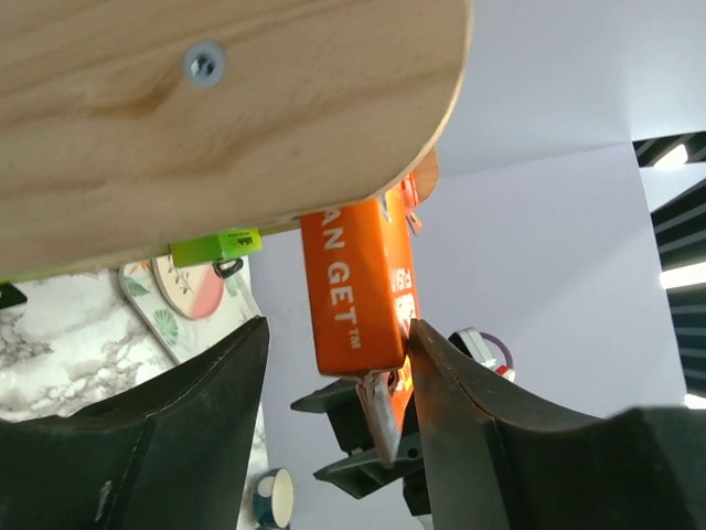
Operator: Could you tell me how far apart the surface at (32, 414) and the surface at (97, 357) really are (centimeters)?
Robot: Approx. 10.9 cm.
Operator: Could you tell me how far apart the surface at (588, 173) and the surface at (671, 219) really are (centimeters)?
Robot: Approx. 252.9 cm.
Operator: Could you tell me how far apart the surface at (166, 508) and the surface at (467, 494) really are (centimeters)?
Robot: Approx. 5.1 cm.
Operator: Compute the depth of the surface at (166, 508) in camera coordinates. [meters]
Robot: Approx. 0.072 m.
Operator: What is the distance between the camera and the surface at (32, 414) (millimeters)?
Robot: Approx. 474 mm.
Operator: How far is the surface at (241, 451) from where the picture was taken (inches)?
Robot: Approx. 4.5 in.
